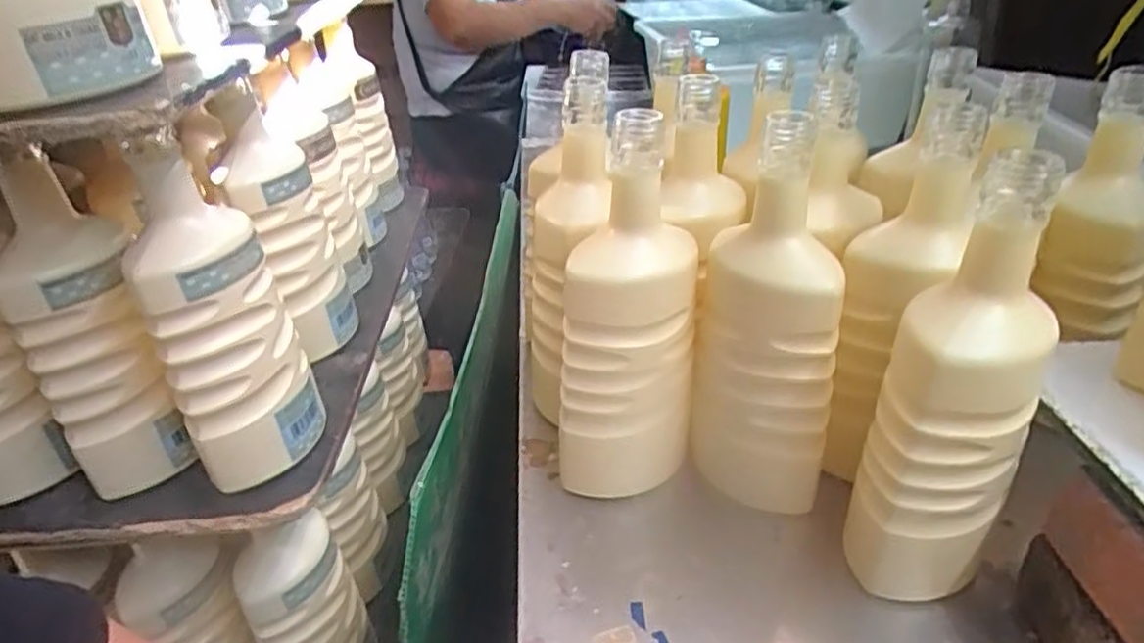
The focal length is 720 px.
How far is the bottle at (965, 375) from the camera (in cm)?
38.1
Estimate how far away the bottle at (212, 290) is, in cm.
45.9
